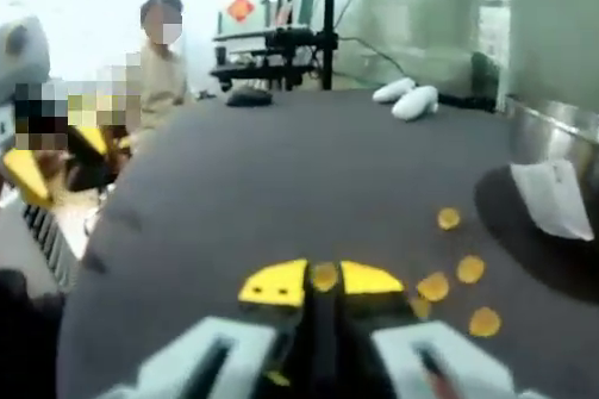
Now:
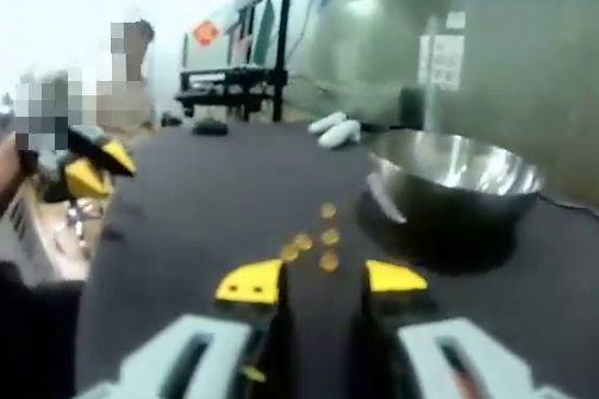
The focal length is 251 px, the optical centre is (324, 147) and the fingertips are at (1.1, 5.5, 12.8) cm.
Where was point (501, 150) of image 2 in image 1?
out of view
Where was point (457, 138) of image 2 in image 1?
[594, 115]
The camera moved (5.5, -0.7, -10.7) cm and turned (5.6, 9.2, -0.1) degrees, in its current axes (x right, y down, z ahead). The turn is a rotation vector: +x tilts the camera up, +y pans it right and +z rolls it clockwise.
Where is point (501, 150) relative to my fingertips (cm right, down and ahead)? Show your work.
In image 1: out of view, so can't triangulate
Depth: about 25.9 cm
Right of the camera: about 22.4 cm
Down from the camera: about 0.4 cm
Offset = (right, down, depth) - fingertips = (22.4, 0.4, 25.9) - (1.1, 5.5, 12.8) = (21.3, -5.1, 13.1) cm
Between the fingers? no
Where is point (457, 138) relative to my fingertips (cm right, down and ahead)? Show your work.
In image 1: (594, 115)
Lens distortion: too large to triangulate
Depth: about 30.4 cm
Right of the camera: about 18.0 cm
Down from the camera: about -1.2 cm
Offset = (right, down, depth) - fingertips = (18.0, -1.2, 30.4) - (1.1, 5.5, 12.8) = (16.9, -6.7, 17.6) cm
Between the fingers? no
